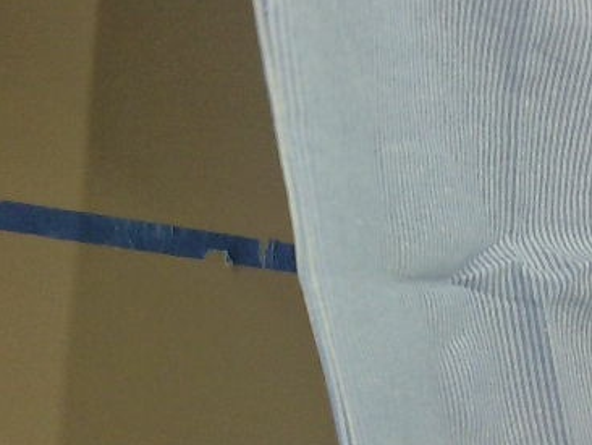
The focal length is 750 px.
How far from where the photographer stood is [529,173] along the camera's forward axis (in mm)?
257

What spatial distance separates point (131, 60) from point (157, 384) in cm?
11.0

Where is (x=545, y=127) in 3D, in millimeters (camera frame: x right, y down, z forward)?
(86, -33, 255)

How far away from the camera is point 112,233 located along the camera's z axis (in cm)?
25.4

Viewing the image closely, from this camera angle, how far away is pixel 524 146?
256 mm

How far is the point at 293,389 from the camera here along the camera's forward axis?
26.8 cm

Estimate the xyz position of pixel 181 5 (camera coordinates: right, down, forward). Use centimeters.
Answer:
(-3.8, -7.1, 24.6)

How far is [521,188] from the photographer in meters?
0.26

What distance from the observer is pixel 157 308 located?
25.9cm

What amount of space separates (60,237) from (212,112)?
0.07 m

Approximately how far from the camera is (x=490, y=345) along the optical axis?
25.4cm

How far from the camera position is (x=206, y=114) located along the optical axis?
252 millimetres

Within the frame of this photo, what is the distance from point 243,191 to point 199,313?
44 mm

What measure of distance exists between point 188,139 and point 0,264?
0.07 metres

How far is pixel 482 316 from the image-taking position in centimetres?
25.3

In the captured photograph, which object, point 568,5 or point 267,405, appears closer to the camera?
point 568,5

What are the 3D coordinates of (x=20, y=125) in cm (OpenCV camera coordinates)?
(-9.0, -3.2, 24.8)

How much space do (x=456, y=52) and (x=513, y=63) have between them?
0.067 ft
